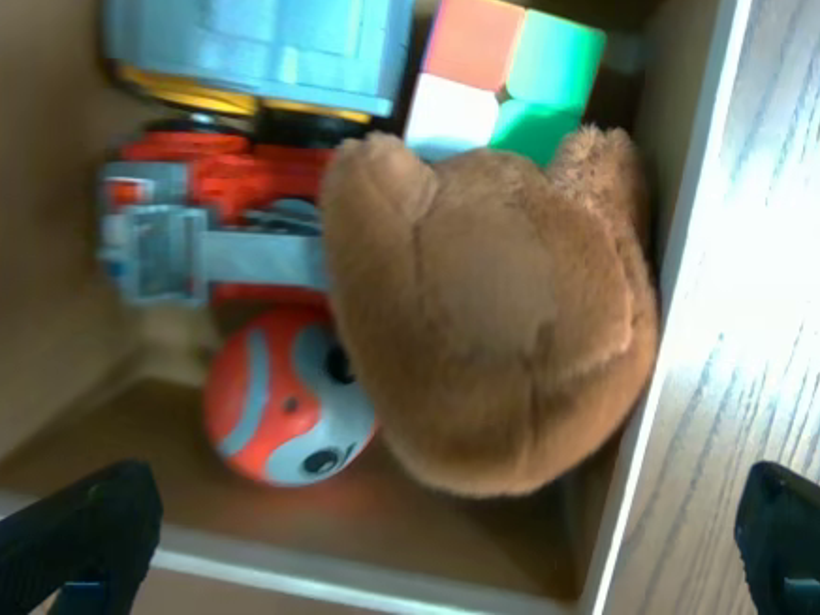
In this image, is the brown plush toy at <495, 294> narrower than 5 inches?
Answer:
yes
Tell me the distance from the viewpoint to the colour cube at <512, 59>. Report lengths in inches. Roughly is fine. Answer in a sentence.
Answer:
It's roughly 7 inches from the lens.
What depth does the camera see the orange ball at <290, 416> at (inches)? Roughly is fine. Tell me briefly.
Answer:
Looks like 7 inches.
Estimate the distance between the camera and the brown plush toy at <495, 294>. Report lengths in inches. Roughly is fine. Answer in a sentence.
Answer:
I'd say 5 inches.
